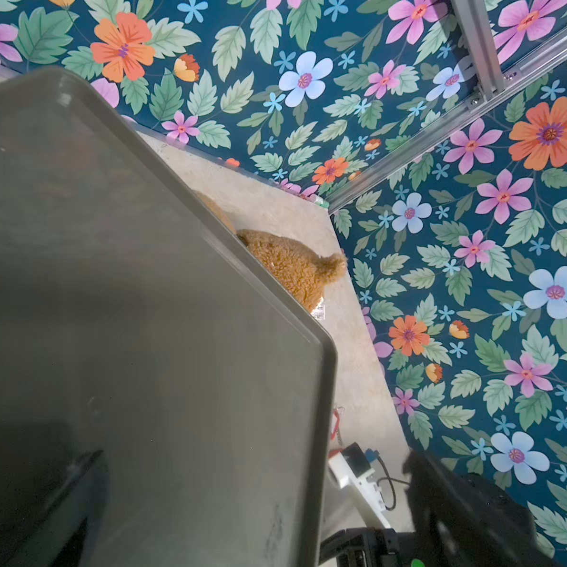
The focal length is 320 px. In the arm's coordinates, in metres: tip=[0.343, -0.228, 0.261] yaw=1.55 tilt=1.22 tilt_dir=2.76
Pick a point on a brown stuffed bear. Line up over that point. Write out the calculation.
Brown stuffed bear: pixel (291, 260)
Where the gripper would land: (197, 478)
Offset right in the picture: about 0.154 m
Offset up in the picture: about 0.225 m
Picture right, in the arm's axes = (cos(yaw), sin(yaw)) = (cos(1.55), sin(1.55)) = (0.021, 1.000)
Picture up, in the arm's axes = (-sin(yaw), cos(yaw)) = (-1.000, 0.021)
Move = offset right * picture right + offset up * picture up = 0.154 * (0.021, 1.000) + 0.225 * (-1.000, 0.021) = (-0.222, 0.159) m
Goal = tip + move = (0.343, -0.228) + (-0.222, 0.159) = (0.121, -0.069) m
Length of the move = sqrt((-0.222)^2 + 0.159^2) = 0.273 m
Lined up before the move (within 0.02 m)? 0.273 >= 0.02, so no
